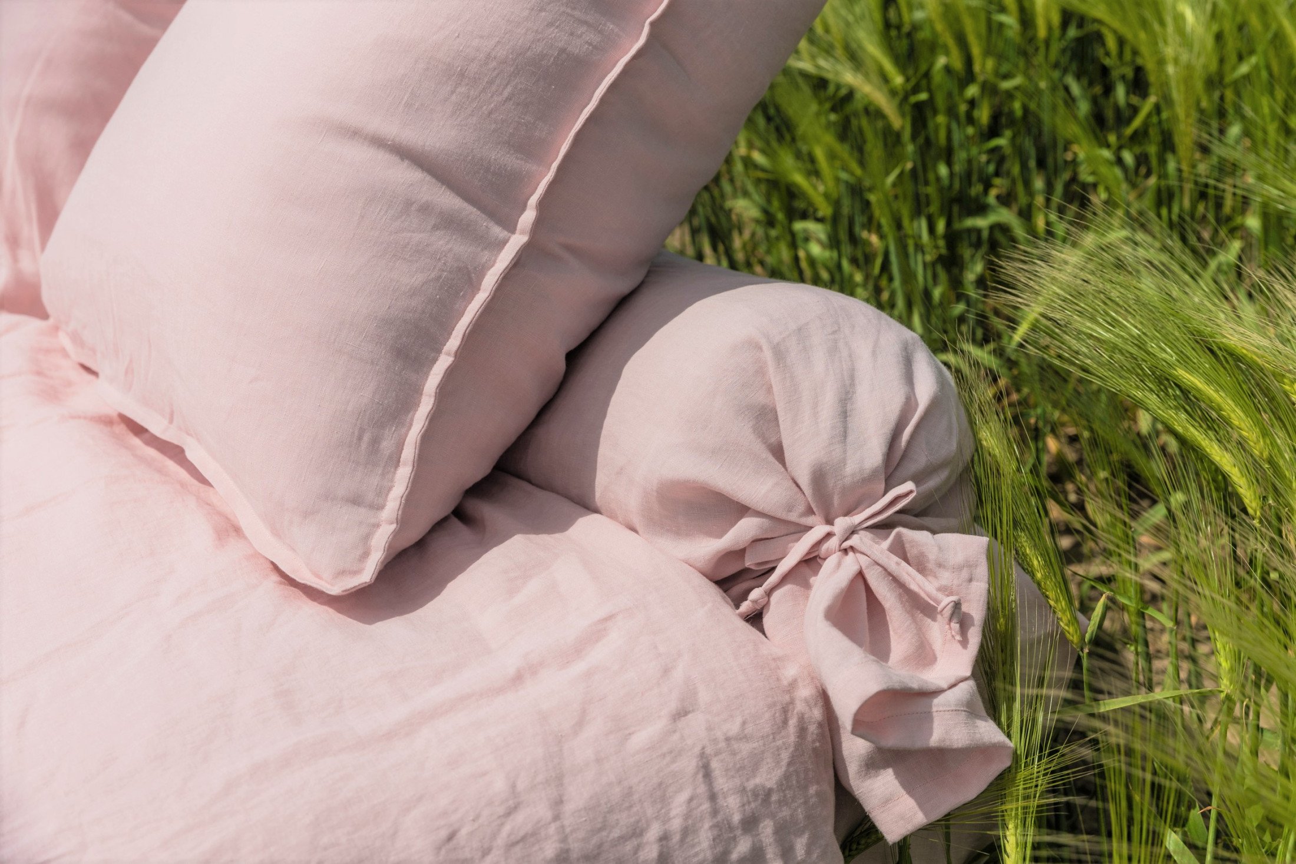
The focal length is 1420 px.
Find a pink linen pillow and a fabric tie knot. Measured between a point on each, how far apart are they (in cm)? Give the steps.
Pink linen pillow: at (796, 503), depth ≈ 75.4 cm
Fabric tie knot: at (849, 543), depth ≈ 74.5 cm
Offset across the image ≈ 3.4 cm
Depth offset = 75.4 - 74.5 = 0.9 cm
Total distance = √(offset across the image² + depth offset²) = √(3.4² + 0.9²) = 3.5 cm
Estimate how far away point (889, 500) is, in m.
0.75
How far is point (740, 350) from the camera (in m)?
0.77
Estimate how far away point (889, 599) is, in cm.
73.5
